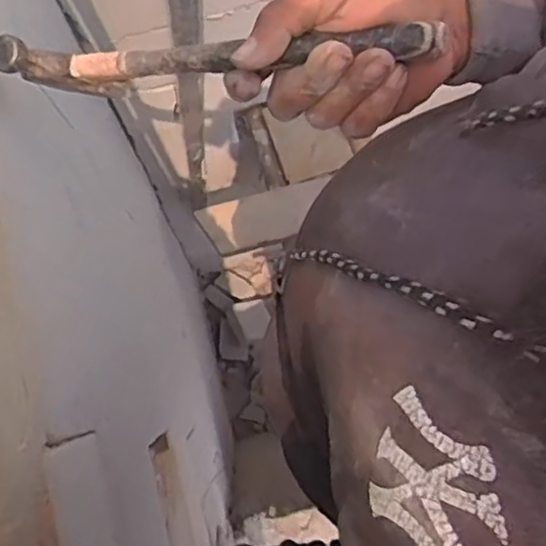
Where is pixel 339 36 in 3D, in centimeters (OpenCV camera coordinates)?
(3.8, -13.4, 37.2)

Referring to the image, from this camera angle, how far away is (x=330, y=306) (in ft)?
1.276

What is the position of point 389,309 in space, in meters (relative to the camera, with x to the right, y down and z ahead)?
(0.053, 0.016, 0.312)

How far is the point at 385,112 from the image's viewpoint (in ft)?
1.278

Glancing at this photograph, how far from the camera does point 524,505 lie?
0.220 meters

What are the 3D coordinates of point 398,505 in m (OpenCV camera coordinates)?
(0.047, 0.089, 0.266)

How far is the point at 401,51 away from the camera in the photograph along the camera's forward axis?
36.2 cm

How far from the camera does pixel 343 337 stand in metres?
0.356

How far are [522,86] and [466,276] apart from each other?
0.119 m

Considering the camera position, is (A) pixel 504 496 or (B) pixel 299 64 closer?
(A) pixel 504 496

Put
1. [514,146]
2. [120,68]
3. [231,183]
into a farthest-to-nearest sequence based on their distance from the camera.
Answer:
[231,183], [120,68], [514,146]

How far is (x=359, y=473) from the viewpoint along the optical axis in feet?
0.989

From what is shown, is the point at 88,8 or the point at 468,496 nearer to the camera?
the point at 468,496

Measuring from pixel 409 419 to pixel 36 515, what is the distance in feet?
0.565

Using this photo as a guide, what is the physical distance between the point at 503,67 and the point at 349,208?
12.6 cm

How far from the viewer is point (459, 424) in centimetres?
25.0

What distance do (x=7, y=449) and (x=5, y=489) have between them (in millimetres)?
20

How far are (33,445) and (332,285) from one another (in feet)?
0.600

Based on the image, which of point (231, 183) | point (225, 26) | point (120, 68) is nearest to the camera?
point (120, 68)

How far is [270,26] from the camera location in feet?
1.198

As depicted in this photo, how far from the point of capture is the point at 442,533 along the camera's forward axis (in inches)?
9.53

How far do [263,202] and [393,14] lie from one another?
1163mm

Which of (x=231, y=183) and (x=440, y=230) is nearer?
(x=440, y=230)
